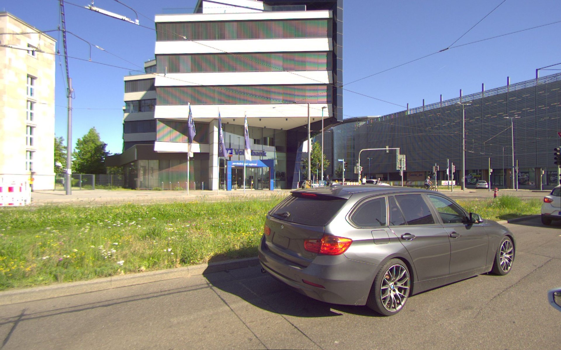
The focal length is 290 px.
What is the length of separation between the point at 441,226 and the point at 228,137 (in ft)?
116

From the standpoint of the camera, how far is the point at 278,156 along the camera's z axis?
42.0 metres

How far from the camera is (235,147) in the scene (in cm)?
3778

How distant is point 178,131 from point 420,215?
34.9 meters

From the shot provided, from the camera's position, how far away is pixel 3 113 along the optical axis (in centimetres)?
2560

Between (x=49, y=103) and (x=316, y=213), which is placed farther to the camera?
(x=49, y=103)

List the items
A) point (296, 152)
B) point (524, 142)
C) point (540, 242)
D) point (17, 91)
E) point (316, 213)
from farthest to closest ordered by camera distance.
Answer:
point (524, 142)
point (296, 152)
point (17, 91)
point (540, 242)
point (316, 213)

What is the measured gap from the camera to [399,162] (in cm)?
4366

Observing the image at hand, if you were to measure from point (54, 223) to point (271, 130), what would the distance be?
112ft

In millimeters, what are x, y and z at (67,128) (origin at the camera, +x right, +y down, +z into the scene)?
(-16923, -3660, 22592)

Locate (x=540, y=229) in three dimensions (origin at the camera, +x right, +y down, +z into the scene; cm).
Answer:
(778, 154, 869)

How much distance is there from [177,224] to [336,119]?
91.5 feet

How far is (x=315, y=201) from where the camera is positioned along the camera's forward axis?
3.13m

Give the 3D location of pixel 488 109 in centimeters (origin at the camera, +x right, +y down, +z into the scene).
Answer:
(5236, -1646, 7314)

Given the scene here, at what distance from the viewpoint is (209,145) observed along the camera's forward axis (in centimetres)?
3596

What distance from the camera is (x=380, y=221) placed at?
13.1ft

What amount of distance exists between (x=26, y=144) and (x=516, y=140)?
287 feet

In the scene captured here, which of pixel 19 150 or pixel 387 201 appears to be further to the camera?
pixel 19 150

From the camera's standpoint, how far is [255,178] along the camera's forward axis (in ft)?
135

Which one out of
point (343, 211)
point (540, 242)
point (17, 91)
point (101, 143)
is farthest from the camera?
point (101, 143)

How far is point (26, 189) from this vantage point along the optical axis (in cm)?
1375

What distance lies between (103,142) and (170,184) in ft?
173

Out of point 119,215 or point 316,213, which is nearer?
point 316,213
